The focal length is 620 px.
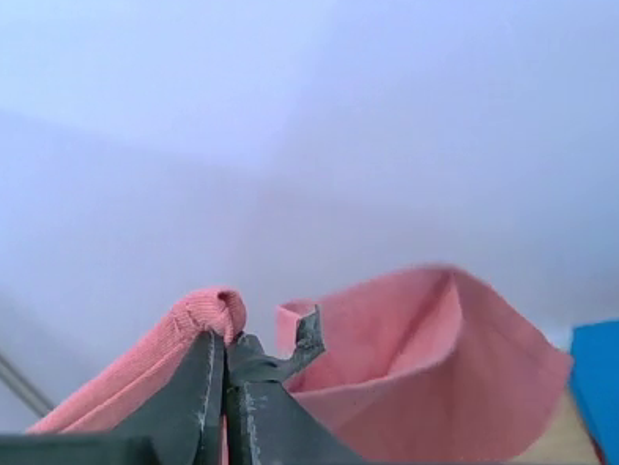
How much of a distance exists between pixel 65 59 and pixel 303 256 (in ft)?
1.297

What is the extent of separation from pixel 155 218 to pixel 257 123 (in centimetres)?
21.3

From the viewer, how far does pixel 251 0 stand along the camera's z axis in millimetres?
670

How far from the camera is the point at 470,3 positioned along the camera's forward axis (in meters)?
0.653

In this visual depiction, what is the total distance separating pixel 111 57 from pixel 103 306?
0.418 meters

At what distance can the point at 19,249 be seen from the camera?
3.004 ft

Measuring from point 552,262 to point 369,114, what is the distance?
1.012 feet

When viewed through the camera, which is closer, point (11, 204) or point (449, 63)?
point (449, 63)

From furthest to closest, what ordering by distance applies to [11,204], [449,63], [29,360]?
[29,360] > [11,204] > [449,63]

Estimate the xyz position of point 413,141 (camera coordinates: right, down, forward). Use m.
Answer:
(0.119, -0.105, 0.745)

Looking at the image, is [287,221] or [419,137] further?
[287,221]

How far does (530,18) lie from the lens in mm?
655

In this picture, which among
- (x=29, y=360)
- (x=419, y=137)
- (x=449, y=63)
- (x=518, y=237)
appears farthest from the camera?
(x=29, y=360)

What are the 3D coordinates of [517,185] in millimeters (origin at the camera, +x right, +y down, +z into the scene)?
(243, -54, 763)

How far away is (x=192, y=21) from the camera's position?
68.8 cm

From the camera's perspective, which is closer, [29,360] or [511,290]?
[511,290]

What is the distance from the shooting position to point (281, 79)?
719mm

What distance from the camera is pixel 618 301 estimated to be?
2.766 ft

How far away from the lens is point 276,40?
0.693 meters

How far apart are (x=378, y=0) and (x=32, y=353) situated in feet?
2.732

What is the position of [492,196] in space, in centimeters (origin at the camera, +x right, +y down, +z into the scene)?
(21.7, -4.2, 77.4)

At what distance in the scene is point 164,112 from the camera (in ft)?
2.484

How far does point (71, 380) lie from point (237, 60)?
27.62 inches
